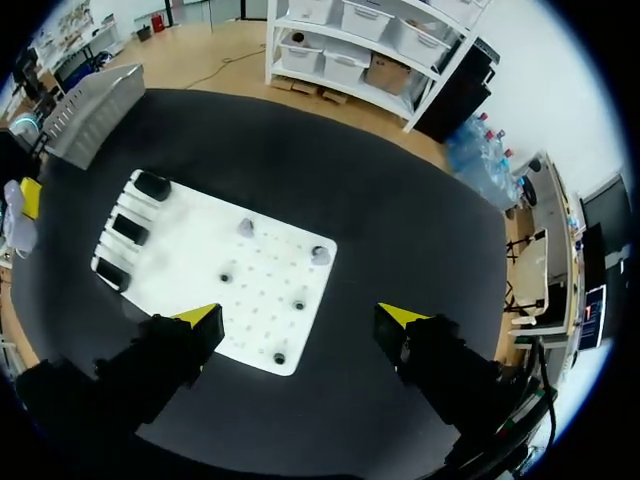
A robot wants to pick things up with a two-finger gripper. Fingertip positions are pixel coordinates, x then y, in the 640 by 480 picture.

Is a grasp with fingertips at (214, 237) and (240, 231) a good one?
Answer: No

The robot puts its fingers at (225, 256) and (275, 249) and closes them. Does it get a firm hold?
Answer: No

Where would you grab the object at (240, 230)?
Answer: [[230, 239], [263, 230]]

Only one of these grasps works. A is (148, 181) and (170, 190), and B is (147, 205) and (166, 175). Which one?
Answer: B

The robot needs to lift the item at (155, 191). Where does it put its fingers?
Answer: [[146, 206], [165, 173]]

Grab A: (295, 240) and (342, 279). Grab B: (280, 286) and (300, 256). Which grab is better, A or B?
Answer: A

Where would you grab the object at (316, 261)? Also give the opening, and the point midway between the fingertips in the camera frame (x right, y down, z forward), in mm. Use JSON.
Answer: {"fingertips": [[303, 251], [334, 269]], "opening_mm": 38, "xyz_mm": [13, 28, 220]}

